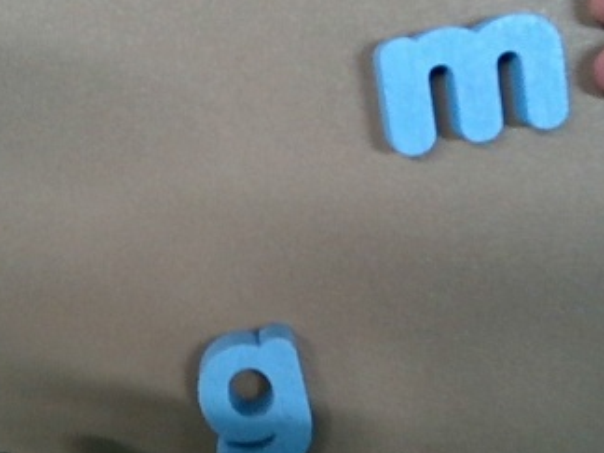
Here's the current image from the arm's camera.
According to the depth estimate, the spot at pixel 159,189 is 15.4cm from the camera.
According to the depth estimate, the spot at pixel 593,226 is 16.4cm from the camera.
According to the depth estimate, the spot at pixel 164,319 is 16.1cm from the camera.
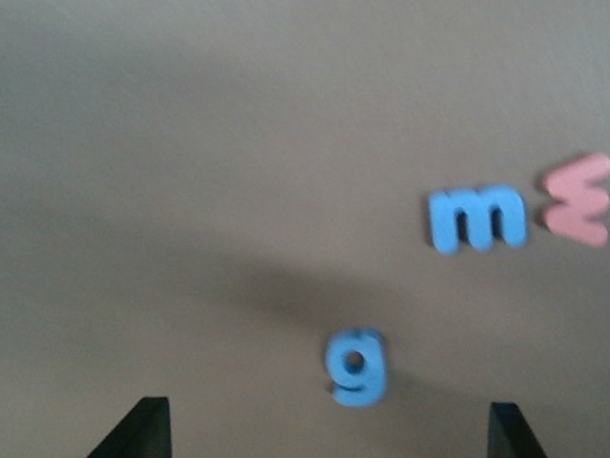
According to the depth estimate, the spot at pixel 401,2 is 19.9cm from the camera.
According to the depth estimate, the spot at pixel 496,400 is 23.1cm from the camera.
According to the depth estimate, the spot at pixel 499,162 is 20.8cm from the camera.
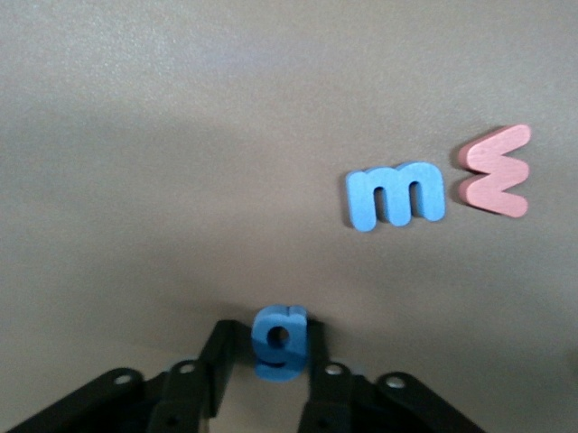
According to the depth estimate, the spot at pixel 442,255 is 14.7cm from the camera.
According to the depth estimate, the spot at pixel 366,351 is 15.6cm from the camera.
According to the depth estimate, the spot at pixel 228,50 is 13.2cm from the camera.
